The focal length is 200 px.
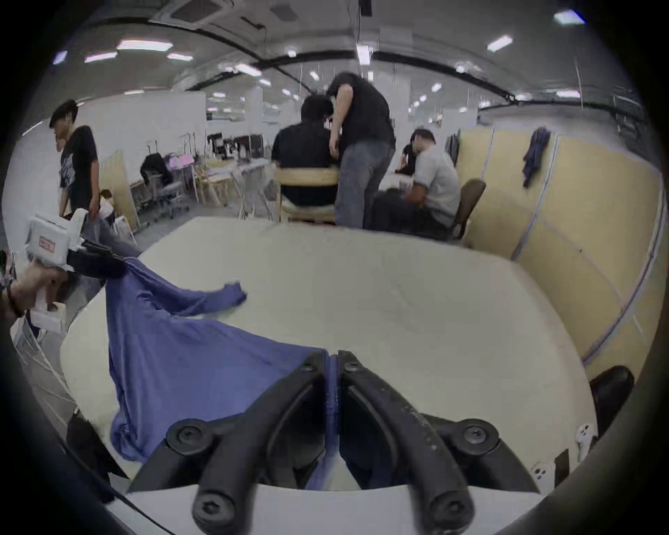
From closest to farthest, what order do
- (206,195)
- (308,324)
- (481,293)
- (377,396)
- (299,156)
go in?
(377,396), (308,324), (481,293), (299,156), (206,195)

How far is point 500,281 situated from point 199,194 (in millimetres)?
4106

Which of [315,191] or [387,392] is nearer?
[387,392]

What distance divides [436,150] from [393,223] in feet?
2.002

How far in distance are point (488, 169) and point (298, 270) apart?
2228 mm

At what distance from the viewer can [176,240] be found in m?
0.804

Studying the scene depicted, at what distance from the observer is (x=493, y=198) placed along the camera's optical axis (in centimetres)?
146.7

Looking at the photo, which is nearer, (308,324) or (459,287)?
(308,324)

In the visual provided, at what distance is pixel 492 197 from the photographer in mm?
1470

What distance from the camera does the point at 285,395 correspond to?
0.068 meters

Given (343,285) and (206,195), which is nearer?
(343,285)

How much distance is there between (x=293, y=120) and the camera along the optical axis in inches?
235.83

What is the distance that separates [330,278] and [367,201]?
775mm

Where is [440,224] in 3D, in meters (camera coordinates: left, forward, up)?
(-0.725, 1.210, 0.300)

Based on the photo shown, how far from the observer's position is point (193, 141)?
3.445 m

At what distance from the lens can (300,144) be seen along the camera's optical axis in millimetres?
1030

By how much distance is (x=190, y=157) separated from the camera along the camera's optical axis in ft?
8.417

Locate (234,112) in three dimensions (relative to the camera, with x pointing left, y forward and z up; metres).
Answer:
(3.594, 5.004, 5.556)

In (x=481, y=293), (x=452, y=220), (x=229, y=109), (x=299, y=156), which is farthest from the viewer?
(x=229, y=109)

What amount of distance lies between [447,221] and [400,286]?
0.882 metres

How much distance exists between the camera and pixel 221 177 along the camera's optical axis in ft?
8.910

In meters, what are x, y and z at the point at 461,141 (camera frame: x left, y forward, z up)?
(-1.794, 2.045, 1.802)

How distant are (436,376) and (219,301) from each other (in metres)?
0.589
